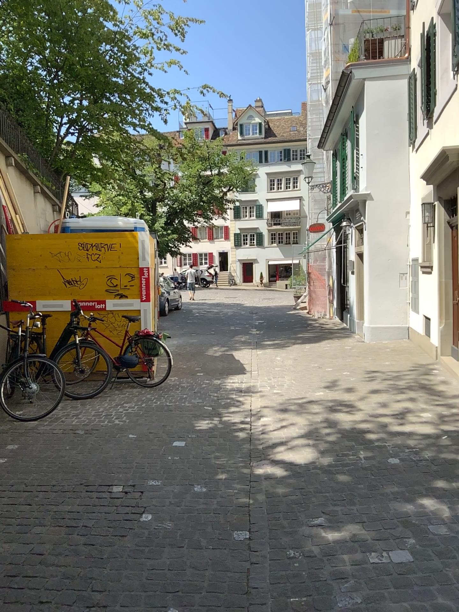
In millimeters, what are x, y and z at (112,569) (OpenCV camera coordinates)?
(-619, 1389, 2688)

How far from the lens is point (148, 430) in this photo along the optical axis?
16.1 feet

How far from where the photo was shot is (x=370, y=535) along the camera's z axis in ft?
9.50

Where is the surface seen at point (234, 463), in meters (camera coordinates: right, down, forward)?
(0.03, 1.28, 4.12)

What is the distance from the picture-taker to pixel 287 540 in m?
2.93

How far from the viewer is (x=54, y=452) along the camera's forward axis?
436 cm

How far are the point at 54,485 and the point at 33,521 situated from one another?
1.75 ft

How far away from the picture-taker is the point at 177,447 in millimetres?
4488

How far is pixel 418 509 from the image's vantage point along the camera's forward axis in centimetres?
316

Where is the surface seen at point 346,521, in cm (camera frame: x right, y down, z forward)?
(70, 130, 308)

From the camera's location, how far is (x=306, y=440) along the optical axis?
455cm

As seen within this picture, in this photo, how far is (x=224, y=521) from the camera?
319 centimetres

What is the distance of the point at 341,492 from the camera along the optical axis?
3475 millimetres

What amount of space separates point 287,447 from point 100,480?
5.17 ft
